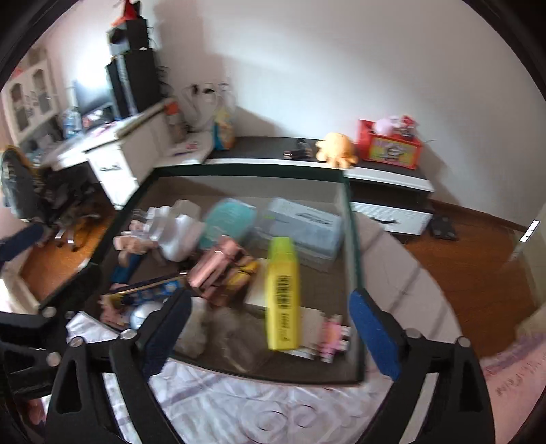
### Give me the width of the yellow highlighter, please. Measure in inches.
1.1 inches

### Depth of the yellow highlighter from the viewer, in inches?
6.4 inches

